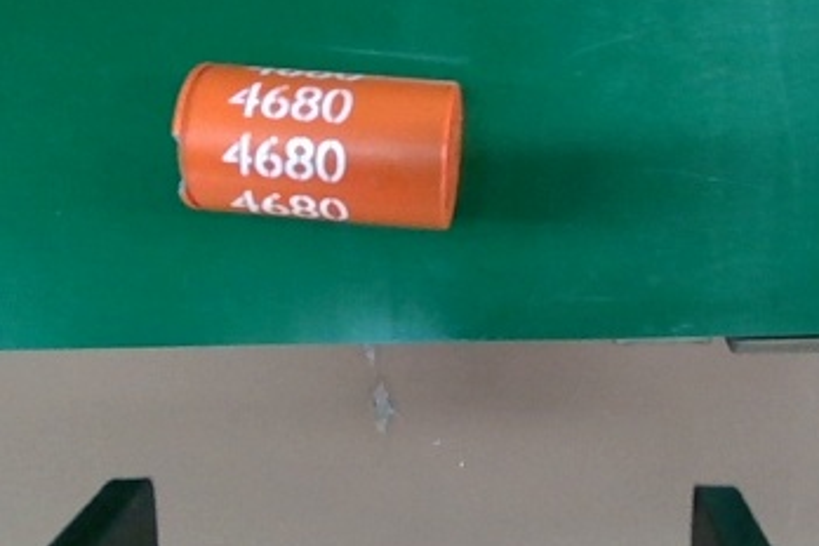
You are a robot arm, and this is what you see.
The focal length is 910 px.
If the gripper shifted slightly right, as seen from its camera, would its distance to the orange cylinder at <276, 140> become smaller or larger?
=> Larger.
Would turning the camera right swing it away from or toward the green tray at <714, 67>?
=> Toward.
